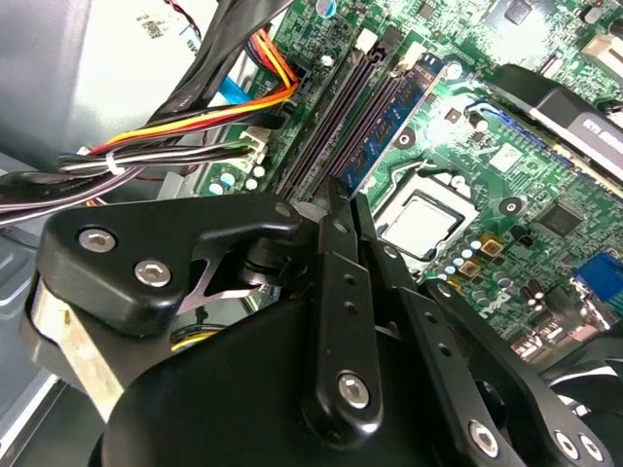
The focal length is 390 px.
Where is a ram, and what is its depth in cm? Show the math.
Pixel: (390, 127)
Edge pixels: (346, 185), (433, 56)
Size in pixels = √((433 − 346)² + (185 − 56)²) = 156 px
Actual size ≈ 6.3 cm
Distance from the camera = focal length × actual size ÷ size in pixels = 390 × 6.3 ÷ 156 = 15.8 cm
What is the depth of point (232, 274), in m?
0.11
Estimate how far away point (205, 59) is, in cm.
12.9
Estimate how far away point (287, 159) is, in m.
0.20
